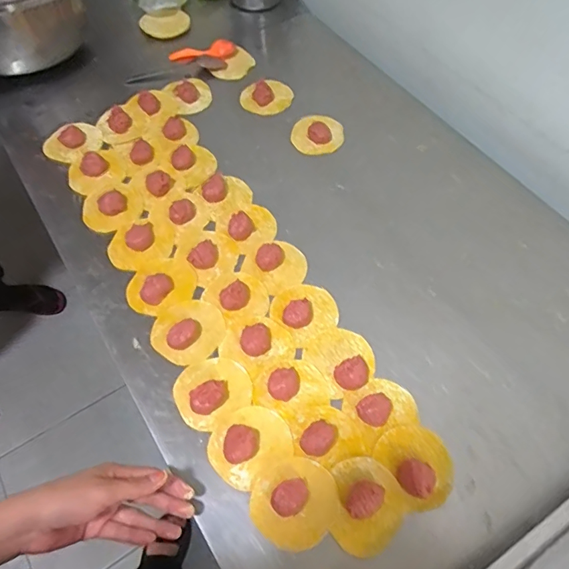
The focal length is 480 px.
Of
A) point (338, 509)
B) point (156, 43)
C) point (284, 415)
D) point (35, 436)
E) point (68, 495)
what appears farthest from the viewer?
point (35, 436)

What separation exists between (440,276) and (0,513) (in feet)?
1.698

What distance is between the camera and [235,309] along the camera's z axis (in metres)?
0.581

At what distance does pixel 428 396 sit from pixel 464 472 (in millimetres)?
84

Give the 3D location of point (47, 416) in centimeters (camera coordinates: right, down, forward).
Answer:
(-65.7, 36.5, 132.5)

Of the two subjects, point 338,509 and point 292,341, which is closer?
point 338,509

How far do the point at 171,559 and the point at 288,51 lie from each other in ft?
3.578

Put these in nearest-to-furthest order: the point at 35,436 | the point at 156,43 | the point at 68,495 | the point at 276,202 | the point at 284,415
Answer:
1. the point at 68,495
2. the point at 284,415
3. the point at 276,202
4. the point at 156,43
5. the point at 35,436

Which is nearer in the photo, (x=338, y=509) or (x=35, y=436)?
(x=338, y=509)

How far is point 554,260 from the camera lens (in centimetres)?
61.1

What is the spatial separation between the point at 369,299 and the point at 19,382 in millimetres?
1222

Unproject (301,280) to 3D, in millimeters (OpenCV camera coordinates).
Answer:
(22, -6, 605)

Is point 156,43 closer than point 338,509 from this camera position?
No

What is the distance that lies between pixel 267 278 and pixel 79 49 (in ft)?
1.719

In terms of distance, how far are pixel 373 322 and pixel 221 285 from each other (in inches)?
7.68

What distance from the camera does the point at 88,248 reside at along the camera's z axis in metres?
0.621

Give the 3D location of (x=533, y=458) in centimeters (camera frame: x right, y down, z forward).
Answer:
(26.2, 18.3, 50.2)

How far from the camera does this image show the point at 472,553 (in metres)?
0.456

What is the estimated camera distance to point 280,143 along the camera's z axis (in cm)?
72.6

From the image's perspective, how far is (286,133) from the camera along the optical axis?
2.413ft

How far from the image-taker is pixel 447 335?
1.869 feet

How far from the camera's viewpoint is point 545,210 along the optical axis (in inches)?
26.89

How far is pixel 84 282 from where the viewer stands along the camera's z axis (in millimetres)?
611
